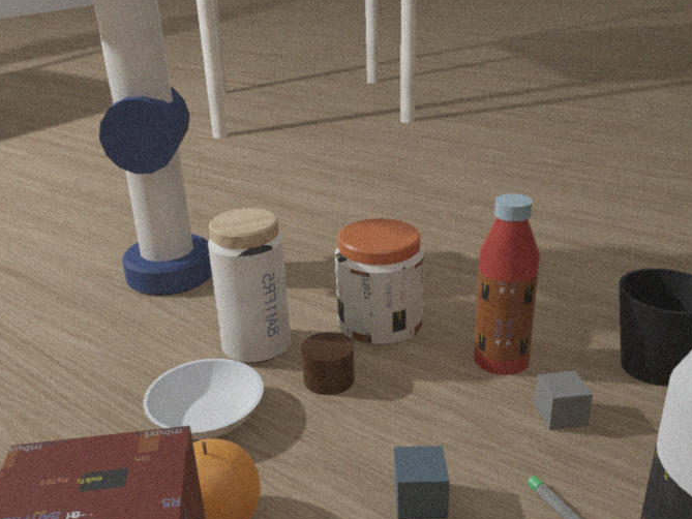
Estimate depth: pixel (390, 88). 1681 millimetres or so.
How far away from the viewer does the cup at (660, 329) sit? Maybe 585 millimetres.
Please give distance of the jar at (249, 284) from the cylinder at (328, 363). It comes to 100 millimetres.
